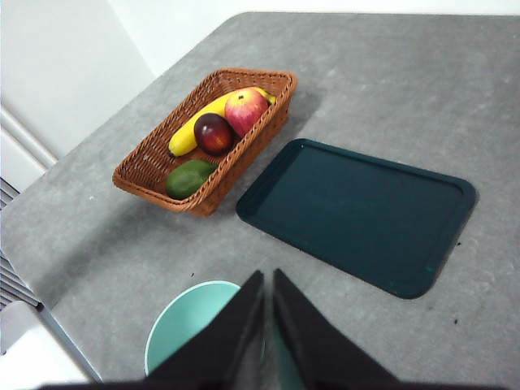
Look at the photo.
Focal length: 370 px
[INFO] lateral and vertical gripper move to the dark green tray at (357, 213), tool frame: right: 0.11 metres / down: 0.11 metres
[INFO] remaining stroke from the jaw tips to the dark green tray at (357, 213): 0.30 metres
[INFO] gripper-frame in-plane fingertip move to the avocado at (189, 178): left: 0.11 metres / down: 0.09 metres
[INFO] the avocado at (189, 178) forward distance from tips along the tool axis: 0.38 metres
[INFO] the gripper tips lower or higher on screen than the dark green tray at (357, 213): lower
